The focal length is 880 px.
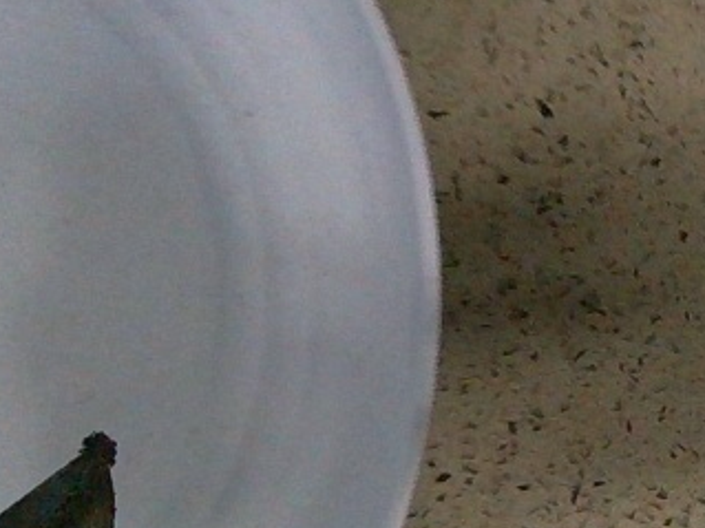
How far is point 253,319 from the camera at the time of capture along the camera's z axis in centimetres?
14.1

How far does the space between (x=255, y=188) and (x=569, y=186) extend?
5.7cm

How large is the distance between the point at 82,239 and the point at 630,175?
0.10 meters

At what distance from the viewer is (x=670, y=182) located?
0.16 m

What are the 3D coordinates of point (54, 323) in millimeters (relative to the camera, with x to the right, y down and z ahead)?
(-47, 10, 142)

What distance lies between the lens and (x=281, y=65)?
137 millimetres

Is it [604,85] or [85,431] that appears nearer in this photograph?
[85,431]

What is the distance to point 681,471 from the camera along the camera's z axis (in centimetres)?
15.1

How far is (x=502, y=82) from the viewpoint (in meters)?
0.16

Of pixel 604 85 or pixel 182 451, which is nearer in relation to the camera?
pixel 182 451

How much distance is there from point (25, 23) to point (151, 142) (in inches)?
1.15

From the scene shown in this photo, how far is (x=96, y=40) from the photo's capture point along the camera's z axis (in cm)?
14.5

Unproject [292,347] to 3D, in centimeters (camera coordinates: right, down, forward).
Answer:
(-0.9, 1.3, 13.8)

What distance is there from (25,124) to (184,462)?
6.1cm

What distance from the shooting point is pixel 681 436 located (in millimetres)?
152

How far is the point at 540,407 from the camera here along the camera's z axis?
0.504 feet

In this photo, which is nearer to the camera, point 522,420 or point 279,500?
point 279,500

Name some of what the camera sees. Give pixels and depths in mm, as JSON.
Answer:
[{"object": "light blue plate", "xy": [27, 230], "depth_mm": 145}]
